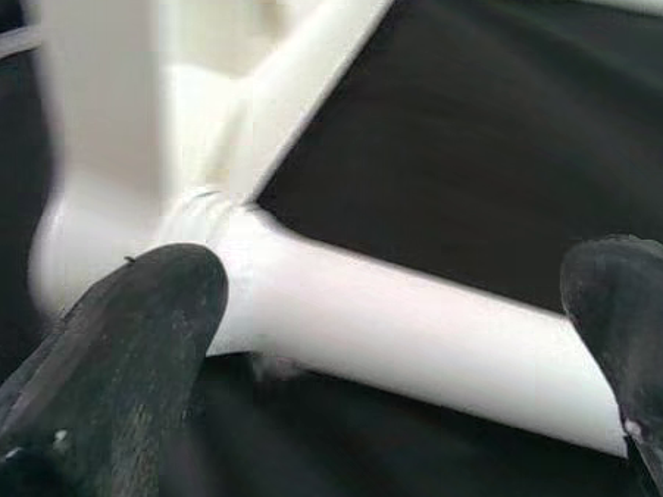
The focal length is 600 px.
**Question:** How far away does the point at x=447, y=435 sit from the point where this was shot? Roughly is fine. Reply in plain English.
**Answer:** Along the camera's viewing axis, the point at x=447, y=435 is 20 cm out.

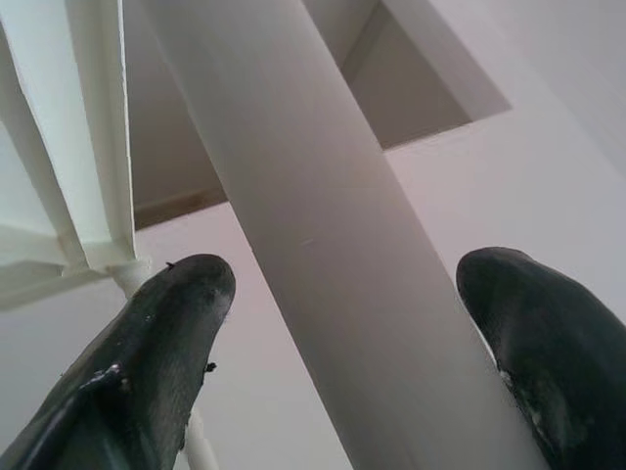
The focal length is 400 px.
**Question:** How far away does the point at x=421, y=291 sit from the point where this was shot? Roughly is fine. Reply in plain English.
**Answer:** Along the camera's viewing axis, the point at x=421, y=291 is 8 cm out.

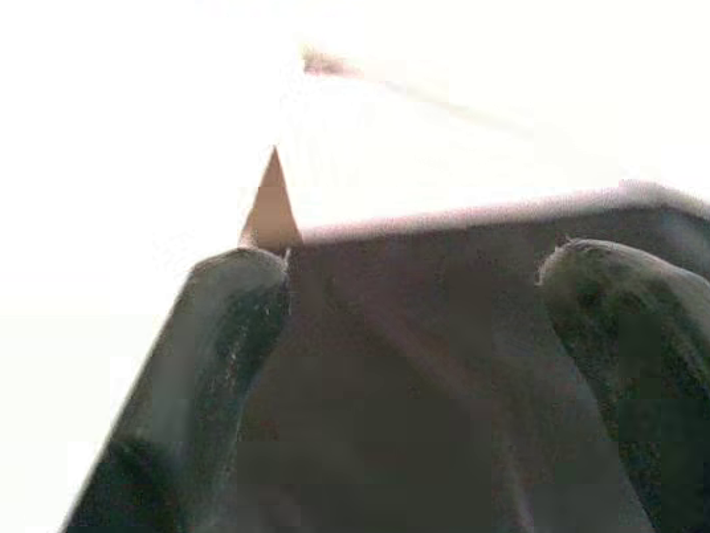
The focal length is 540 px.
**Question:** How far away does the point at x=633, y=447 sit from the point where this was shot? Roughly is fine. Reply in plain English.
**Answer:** Along the camera's viewing axis, the point at x=633, y=447 is 7 cm out.

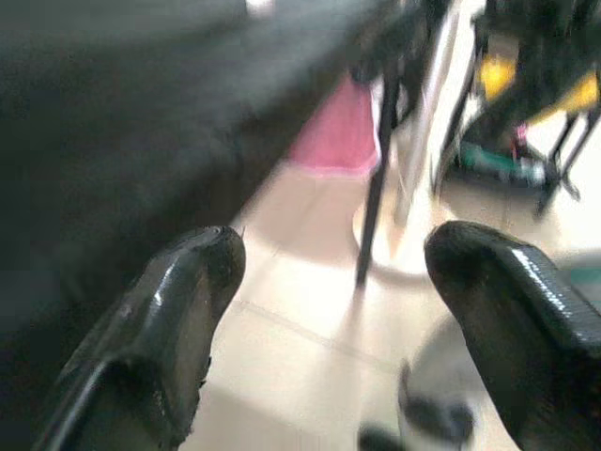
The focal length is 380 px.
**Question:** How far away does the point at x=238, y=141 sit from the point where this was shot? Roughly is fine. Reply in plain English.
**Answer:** Along the camera's viewing axis, the point at x=238, y=141 is 22 cm out.

